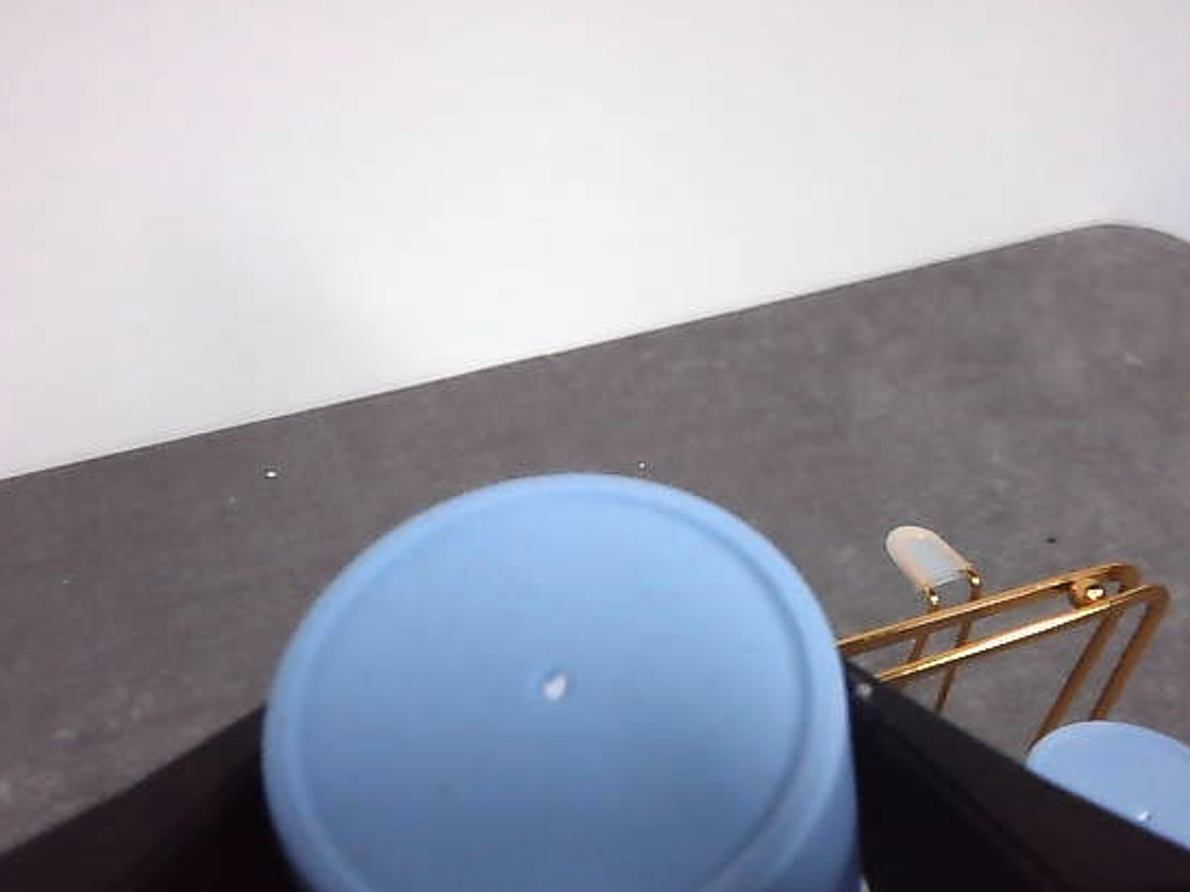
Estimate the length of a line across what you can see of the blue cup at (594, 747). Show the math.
Real size ≈ 5.6 cm
Edge pixels: (263, 754), (846, 742)
Apparent size = √((846 − 263)² + (754 − 742)²) = 583 px
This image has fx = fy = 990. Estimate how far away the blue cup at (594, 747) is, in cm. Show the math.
Distance from the camera = focal length × real size ÷ apparent size = 990 × 5.6 ÷ 583 = 9.5 cm
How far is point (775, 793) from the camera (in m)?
0.088
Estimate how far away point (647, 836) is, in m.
0.086
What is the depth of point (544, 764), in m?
0.091
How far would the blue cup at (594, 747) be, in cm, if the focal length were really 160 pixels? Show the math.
Distance from the camera = focal length × real size ÷ apparent size = 160 × 5.6 ÷ 583 = 1.5 cm
